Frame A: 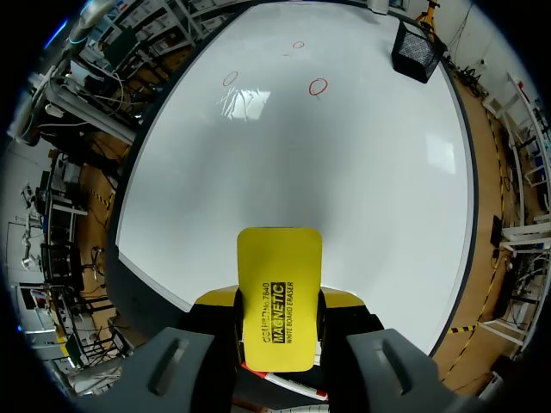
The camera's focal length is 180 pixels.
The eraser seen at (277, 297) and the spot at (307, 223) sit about 4.5 inches from each other.
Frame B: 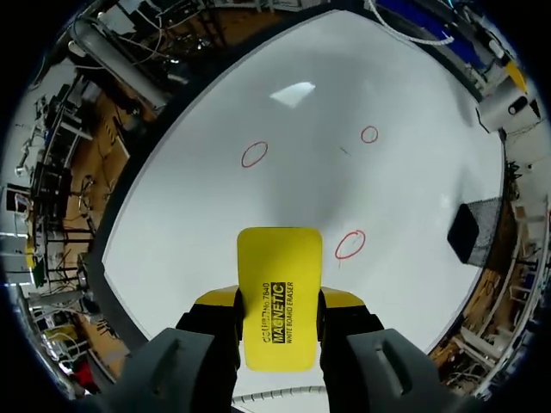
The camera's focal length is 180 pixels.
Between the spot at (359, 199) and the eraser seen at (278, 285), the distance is 6.0 inches.
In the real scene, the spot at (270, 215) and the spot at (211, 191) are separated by 3.2 inches, point to point.
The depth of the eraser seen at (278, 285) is 3.5 inches.
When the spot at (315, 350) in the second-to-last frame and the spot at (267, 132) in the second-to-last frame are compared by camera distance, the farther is the spot at (267, 132) in the second-to-last frame.
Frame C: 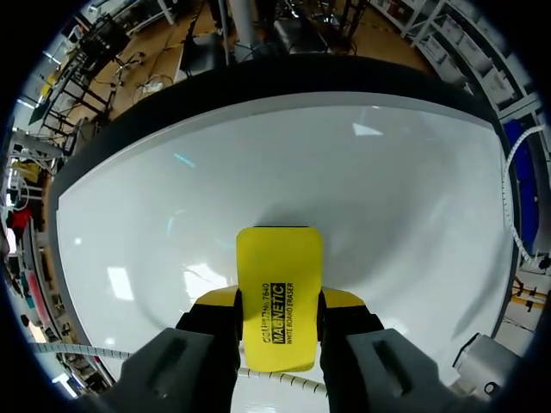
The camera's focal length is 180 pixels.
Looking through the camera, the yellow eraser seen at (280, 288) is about 3.5 inches away.
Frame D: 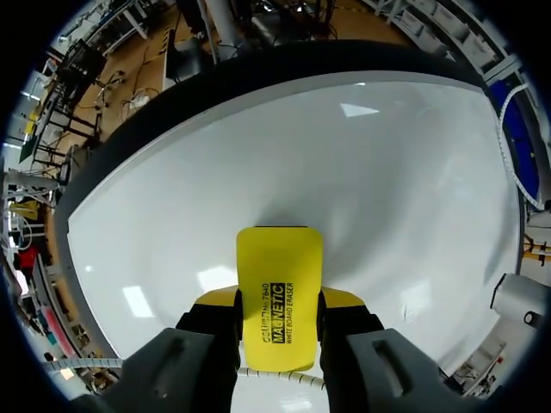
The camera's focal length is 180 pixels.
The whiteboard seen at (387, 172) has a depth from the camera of 5.1 inches.
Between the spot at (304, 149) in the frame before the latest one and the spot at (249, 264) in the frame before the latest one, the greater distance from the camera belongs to the spot at (304, 149) in the frame before the latest one.
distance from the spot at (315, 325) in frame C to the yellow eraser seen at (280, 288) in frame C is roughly 1.2 inches
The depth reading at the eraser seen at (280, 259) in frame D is 3.6 inches.
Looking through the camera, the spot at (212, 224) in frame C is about 5.0 inches away.
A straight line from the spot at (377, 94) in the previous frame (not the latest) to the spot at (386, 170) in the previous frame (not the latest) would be 3.1 inches long.
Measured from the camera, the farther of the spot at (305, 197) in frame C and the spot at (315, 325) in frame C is the spot at (305, 197) in frame C.
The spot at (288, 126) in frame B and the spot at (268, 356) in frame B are 9.3 inches apart.
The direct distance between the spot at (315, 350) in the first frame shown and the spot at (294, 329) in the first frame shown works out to 0.9 inches.
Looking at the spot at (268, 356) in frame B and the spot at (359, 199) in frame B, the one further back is the spot at (359, 199) in frame B.
